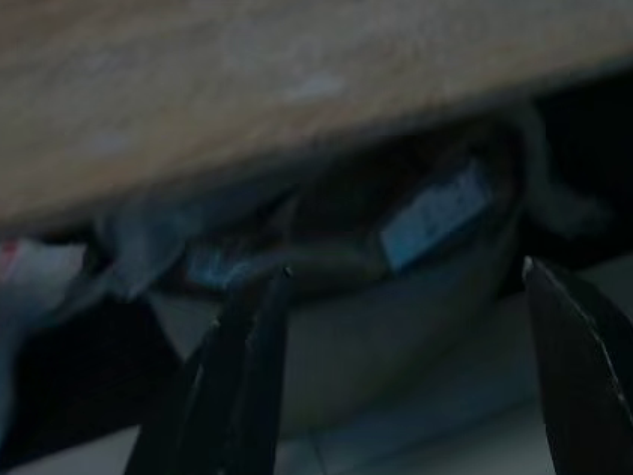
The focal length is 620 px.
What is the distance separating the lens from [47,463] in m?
0.907

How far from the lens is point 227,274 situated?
0.623 m

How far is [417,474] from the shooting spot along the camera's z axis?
0.847 meters

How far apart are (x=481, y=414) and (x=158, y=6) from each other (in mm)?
742

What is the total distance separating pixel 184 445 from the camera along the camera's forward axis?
0.071m

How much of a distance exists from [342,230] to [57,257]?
0.635 metres

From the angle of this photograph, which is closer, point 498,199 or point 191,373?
point 191,373

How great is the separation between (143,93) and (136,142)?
0.037 metres

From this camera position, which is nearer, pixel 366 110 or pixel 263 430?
pixel 263 430

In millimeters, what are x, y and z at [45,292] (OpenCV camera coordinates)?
(-436, 87, 1021)

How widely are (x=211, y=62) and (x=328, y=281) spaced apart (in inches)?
13.35

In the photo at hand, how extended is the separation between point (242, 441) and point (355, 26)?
0.937 ft

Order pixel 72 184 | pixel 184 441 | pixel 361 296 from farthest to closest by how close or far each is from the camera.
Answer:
pixel 361 296 → pixel 72 184 → pixel 184 441

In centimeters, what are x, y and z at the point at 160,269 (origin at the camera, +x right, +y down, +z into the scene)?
(-15.9, 3.2, 64.0)

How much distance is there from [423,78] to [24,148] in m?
0.179

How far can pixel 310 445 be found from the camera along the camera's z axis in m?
0.894

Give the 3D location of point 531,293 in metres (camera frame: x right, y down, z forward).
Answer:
(0.038, 0.010, 0.106)

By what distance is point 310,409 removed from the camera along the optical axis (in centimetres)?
78.4

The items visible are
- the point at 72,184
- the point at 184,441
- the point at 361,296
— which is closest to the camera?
the point at 184,441

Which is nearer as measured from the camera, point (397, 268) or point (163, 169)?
point (163, 169)

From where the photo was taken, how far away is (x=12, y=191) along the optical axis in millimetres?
247

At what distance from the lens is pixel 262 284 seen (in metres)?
0.101

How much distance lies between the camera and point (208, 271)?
63.3cm
